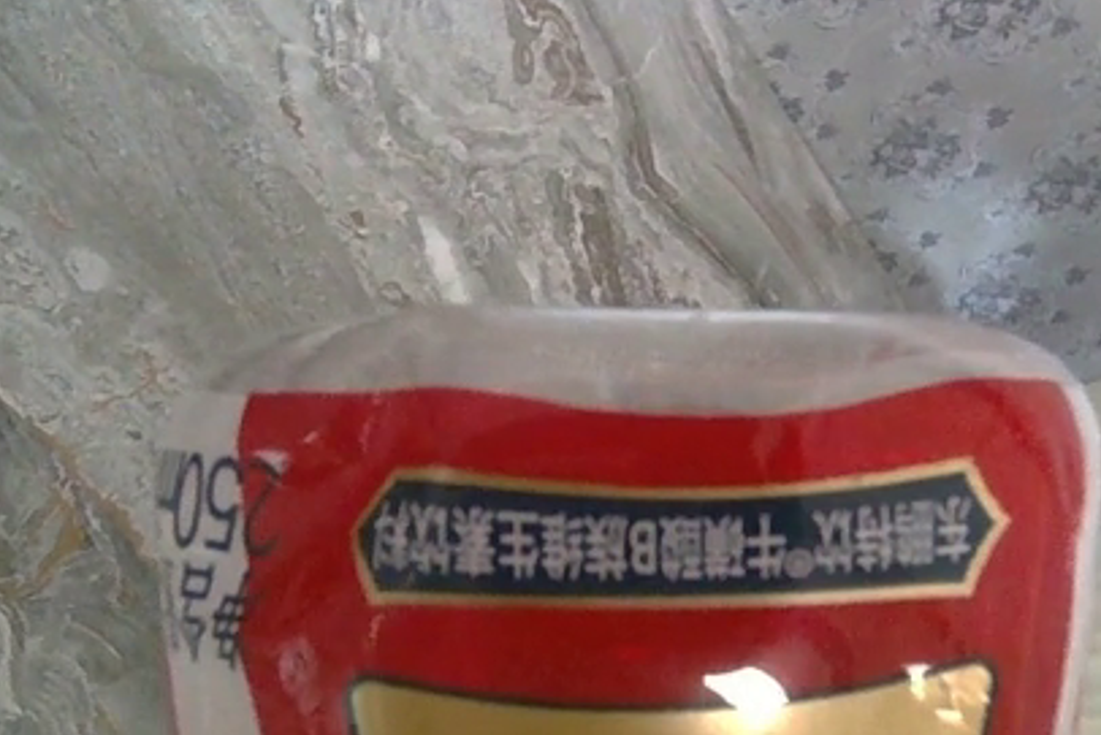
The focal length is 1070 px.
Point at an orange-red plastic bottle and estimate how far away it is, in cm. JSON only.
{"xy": [652, 638], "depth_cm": 5.7}
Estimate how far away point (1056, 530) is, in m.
0.062
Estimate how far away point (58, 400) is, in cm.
23.3
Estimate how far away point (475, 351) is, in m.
0.061
